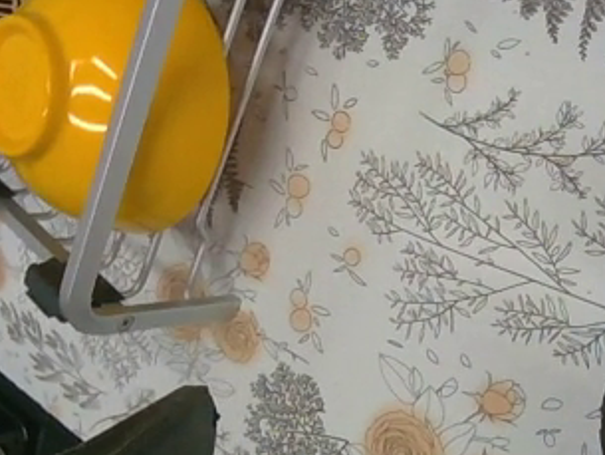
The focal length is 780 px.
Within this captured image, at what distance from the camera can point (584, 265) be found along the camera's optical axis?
0.273m

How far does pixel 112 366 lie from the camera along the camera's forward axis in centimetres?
45.1

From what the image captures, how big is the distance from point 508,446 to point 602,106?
0.134m

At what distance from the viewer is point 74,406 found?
0.476m

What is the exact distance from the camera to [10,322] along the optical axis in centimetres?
51.5

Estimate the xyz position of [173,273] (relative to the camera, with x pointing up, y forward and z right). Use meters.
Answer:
(-0.024, 0.416, -0.065)

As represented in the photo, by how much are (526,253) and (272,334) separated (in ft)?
0.447

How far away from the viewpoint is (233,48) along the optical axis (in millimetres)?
383

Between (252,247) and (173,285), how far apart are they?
0.198 ft

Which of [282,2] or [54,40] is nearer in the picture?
[54,40]

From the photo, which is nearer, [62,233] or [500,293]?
[500,293]

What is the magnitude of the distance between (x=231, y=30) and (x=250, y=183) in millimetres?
78

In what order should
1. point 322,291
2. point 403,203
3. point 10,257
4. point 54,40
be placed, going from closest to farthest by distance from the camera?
1. point 54,40
2. point 403,203
3. point 322,291
4. point 10,257

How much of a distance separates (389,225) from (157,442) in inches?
8.68

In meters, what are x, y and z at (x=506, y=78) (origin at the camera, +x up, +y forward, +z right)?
(0.056, 0.293, 0.077)

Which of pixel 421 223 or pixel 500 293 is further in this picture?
pixel 421 223

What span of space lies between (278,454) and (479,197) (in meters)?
0.161

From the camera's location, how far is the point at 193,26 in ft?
1.030

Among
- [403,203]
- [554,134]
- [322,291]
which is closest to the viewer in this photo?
[554,134]

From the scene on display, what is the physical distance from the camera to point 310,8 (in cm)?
35.4

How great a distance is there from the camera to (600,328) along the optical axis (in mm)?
269

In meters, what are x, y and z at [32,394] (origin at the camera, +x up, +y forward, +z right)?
(-0.105, 0.503, -0.166)

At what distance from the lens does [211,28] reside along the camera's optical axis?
320mm
